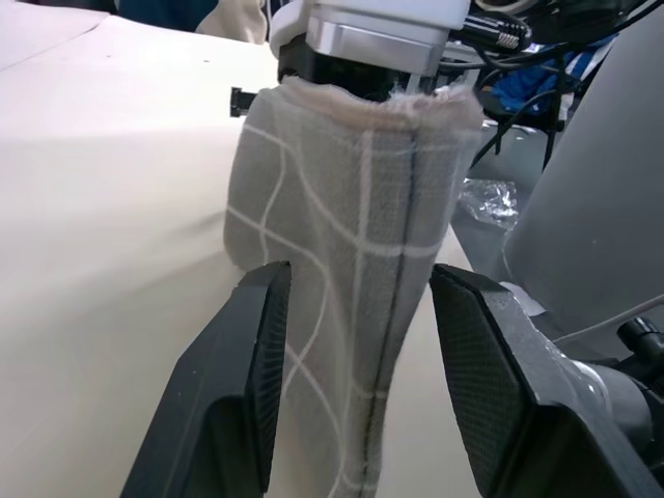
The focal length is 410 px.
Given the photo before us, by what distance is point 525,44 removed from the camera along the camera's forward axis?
0.135m

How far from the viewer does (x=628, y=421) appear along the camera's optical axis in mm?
300

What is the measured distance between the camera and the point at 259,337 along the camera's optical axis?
0.226 feet

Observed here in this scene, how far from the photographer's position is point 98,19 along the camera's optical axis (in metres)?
0.642

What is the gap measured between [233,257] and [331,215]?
0.514 ft

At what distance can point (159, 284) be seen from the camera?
0.720 feet

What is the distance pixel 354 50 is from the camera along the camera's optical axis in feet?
0.386

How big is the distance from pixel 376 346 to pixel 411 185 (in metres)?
0.032

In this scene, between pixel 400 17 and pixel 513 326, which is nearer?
pixel 513 326

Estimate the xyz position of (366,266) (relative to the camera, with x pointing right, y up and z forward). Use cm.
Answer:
(0.6, -0.3, 7.5)

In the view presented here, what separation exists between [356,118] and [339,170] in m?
0.010

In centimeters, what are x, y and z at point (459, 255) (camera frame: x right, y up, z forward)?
(8.5, -0.3, 27.5)

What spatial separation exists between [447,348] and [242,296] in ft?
0.150

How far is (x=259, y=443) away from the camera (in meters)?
0.066

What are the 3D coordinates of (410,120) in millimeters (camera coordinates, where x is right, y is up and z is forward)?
(13, 22, 68)

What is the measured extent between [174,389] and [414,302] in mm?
44

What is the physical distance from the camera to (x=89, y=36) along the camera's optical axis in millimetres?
557

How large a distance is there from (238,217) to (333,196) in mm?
120

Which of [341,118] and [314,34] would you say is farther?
[314,34]

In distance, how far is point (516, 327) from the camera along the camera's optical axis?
0.225 ft
